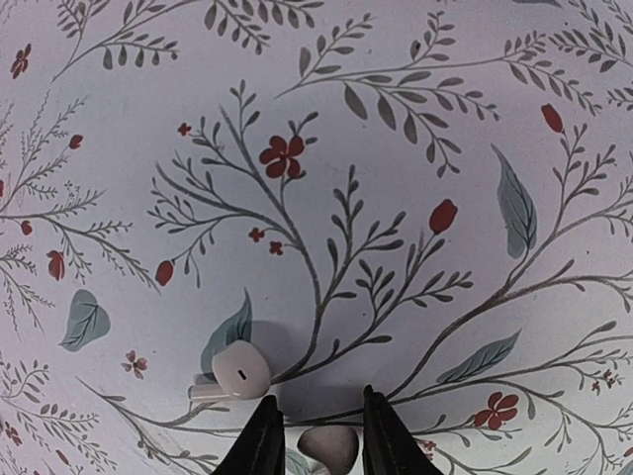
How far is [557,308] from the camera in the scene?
0.087 metres

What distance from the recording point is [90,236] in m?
0.099

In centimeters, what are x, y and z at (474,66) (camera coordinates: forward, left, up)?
(8.5, -4.7, 5.1)

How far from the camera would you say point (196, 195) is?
0.311 ft

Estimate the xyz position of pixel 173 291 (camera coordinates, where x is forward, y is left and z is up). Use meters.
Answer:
(0.097, 0.045, -0.017)

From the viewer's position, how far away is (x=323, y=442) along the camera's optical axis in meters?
0.091

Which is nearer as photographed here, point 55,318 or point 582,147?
point 582,147

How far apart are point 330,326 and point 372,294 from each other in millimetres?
15

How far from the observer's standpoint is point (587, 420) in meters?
0.087

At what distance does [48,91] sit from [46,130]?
0.017m

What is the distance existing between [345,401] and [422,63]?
10.3 cm

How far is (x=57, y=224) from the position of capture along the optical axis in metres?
0.101

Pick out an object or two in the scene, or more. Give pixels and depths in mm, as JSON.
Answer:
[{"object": "white earbud", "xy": [328, 447], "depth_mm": 91}]

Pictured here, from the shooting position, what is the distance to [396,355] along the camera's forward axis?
3.64 inches

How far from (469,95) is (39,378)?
202mm

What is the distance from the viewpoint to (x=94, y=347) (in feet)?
0.335
